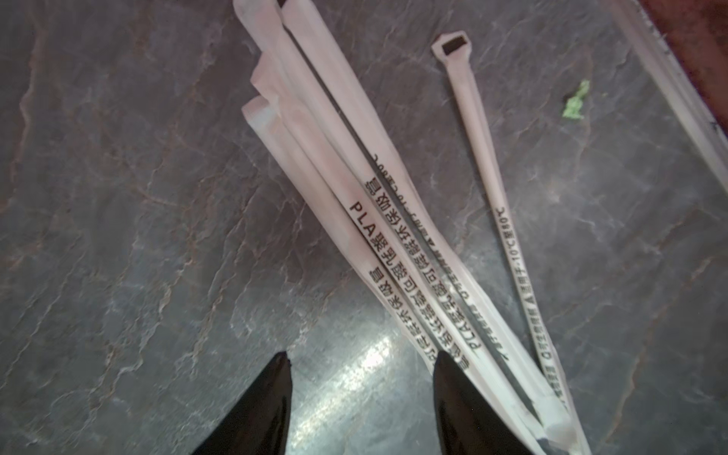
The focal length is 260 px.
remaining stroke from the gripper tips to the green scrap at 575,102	2.5 inches
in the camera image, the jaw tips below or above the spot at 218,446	above
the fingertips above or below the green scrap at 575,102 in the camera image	below
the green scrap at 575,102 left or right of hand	right
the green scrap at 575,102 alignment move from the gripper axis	right 3.7 inches; up 3.2 inches
